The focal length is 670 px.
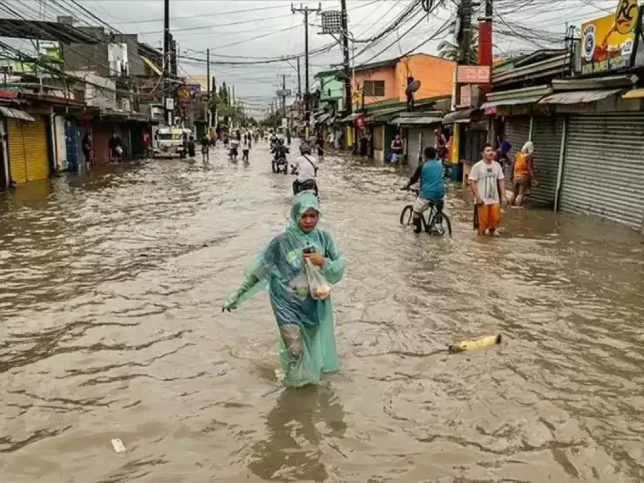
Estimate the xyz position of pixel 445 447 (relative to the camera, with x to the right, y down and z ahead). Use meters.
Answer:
(0.84, 1.40, 4.58)

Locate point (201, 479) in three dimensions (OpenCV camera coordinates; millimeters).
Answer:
(-751, 1485, 4200)

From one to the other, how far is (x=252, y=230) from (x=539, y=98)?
7.29 metres

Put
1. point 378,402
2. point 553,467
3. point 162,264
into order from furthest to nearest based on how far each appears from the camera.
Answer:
point 162,264
point 378,402
point 553,467

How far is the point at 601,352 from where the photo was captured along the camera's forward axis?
639 cm

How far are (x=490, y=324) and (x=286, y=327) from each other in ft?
9.83

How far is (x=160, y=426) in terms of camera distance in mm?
4903

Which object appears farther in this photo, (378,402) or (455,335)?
(455,335)

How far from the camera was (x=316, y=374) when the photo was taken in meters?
5.47

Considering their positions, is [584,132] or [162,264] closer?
[162,264]

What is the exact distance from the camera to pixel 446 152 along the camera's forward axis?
26689 millimetres

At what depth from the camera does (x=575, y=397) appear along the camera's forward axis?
5.36 meters

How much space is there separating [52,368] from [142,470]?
2197mm

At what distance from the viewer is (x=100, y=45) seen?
50.1 metres

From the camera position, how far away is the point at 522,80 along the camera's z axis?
2039cm

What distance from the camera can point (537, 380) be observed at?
5.70 metres

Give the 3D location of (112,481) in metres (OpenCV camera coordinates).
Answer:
(-1.28, 1.47, 4.14)

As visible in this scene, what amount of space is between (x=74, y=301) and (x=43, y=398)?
10.2ft

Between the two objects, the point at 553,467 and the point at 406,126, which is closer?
the point at 553,467

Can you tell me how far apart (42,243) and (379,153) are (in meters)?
32.0

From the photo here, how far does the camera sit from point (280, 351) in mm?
5559

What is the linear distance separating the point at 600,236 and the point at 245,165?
89.1ft

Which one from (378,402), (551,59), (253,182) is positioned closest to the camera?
(378,402)
